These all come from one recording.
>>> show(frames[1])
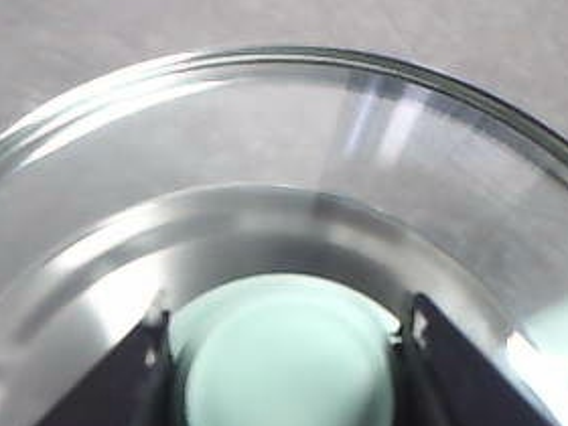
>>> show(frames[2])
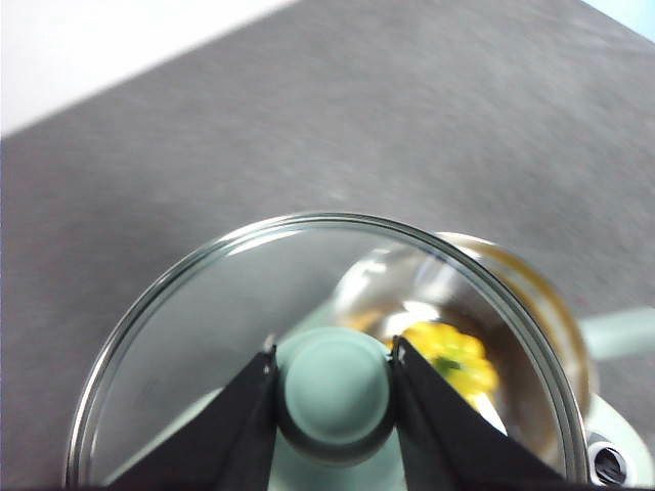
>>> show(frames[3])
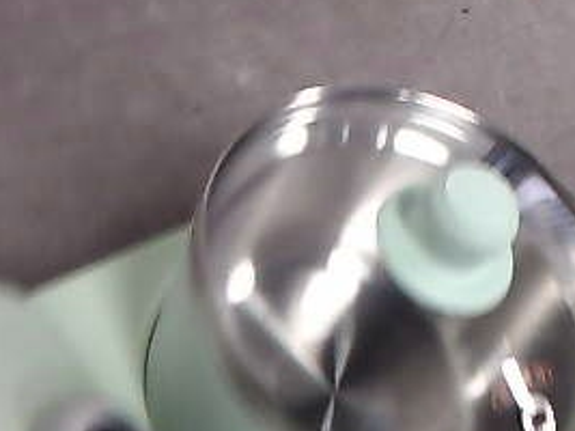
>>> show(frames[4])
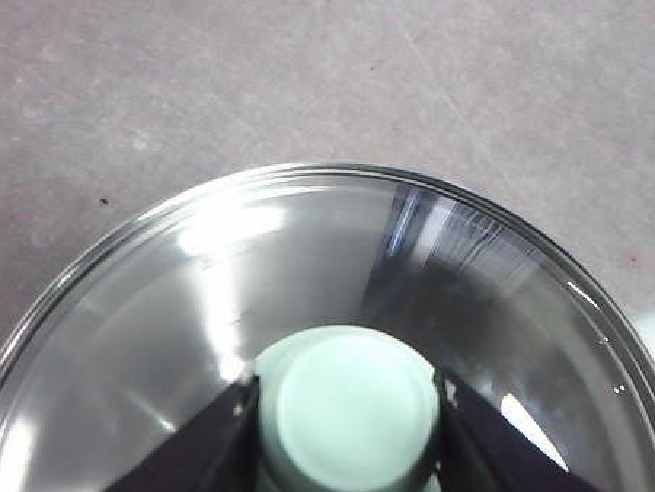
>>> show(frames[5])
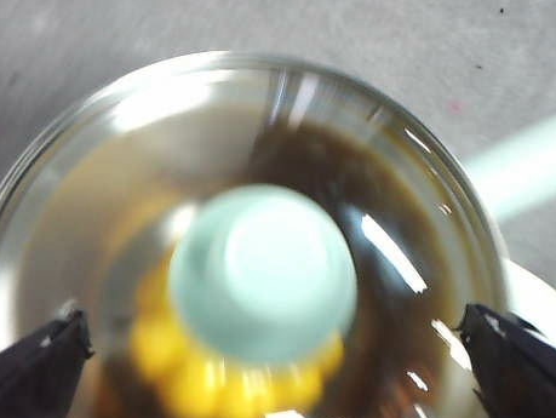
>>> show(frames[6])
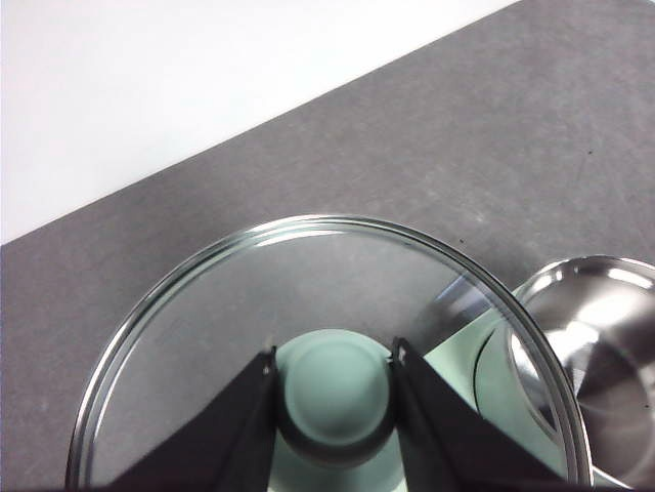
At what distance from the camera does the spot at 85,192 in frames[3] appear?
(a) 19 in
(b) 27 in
a
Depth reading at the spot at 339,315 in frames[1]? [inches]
4 in
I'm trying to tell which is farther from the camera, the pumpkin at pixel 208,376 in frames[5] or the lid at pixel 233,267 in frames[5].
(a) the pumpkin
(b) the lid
a
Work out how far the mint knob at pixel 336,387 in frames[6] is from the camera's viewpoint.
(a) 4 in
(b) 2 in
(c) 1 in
a
